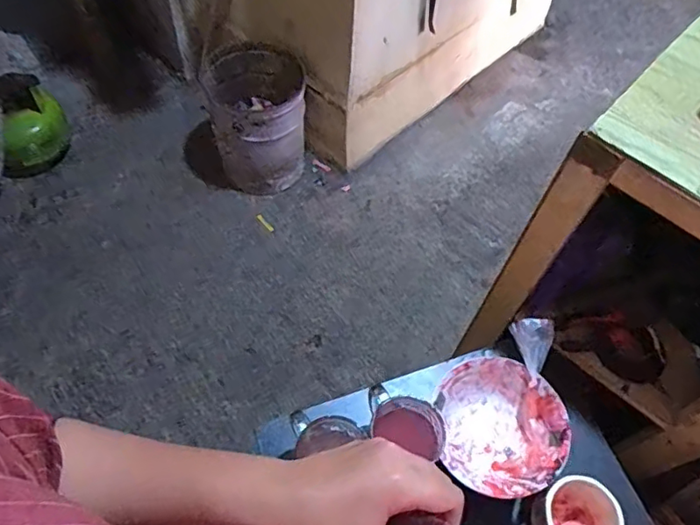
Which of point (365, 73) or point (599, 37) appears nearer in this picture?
point (365, 73)

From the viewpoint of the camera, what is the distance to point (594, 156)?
555 millimetres

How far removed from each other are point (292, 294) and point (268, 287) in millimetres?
80

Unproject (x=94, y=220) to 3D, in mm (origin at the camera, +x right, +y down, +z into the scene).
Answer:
(-835, -136, 1832)

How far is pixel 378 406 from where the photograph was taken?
0.595 meters

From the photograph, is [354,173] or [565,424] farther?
[354,173]

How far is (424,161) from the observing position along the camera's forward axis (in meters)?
1.909

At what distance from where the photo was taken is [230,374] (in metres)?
1.547

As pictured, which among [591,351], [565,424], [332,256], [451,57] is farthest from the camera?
[451,57]

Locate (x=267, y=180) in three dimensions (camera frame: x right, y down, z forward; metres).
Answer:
(-0.267, -0.264, 1.810)

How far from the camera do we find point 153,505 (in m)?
0.365

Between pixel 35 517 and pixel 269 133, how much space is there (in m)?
1.485

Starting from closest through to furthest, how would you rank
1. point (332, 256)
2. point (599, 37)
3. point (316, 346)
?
point (316, 346)
point (332, 256)
point (599, 37)

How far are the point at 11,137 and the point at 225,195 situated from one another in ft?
2.220

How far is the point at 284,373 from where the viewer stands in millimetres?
1543

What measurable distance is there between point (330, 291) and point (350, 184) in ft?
1.280

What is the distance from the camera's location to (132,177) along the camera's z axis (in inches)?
73.62

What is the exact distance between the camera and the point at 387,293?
1.653 metres

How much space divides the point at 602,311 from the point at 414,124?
4.469 ft

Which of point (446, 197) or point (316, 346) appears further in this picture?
point (446, 197)

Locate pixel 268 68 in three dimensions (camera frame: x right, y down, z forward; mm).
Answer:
(-267, -637, 1848)

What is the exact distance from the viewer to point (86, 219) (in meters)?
1.833

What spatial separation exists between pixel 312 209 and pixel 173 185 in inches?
18.54
